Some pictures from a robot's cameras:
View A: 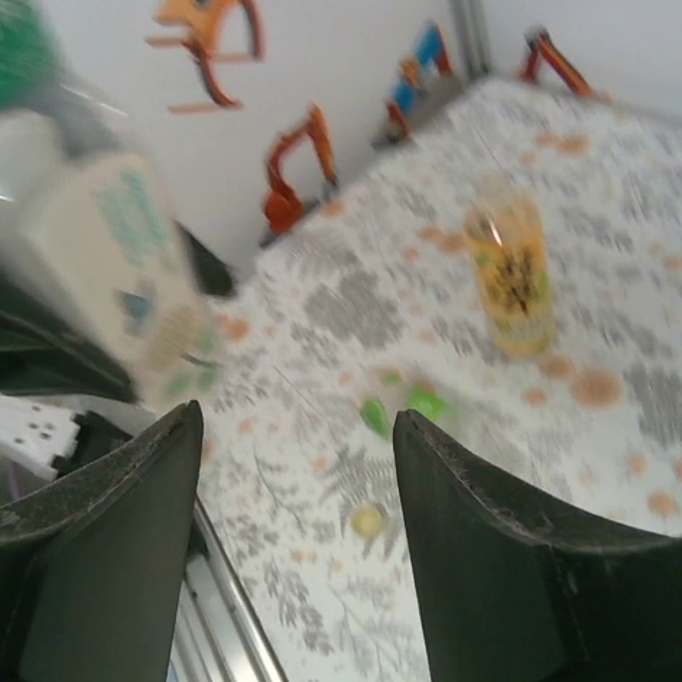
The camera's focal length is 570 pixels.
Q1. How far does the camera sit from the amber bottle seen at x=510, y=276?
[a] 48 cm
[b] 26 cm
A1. [a] 48 cm

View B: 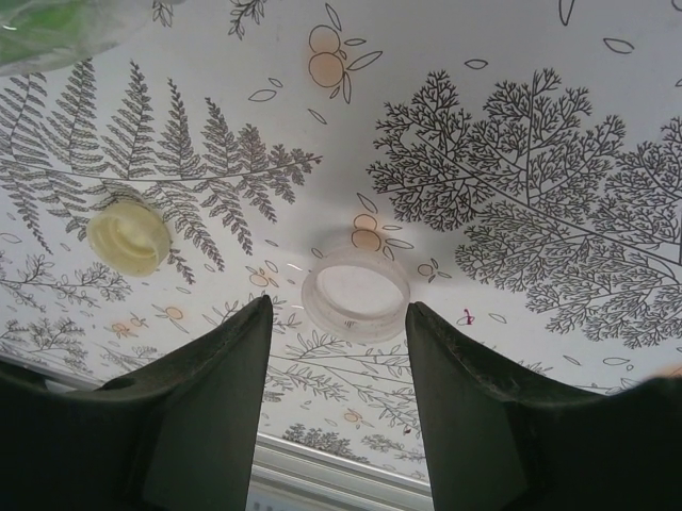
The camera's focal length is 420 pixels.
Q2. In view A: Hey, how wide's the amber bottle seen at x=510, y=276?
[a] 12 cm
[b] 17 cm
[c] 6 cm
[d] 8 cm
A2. [c] 6 cm

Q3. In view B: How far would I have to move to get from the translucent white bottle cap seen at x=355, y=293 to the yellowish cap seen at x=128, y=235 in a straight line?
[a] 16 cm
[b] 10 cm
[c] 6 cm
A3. [b] 10 cm

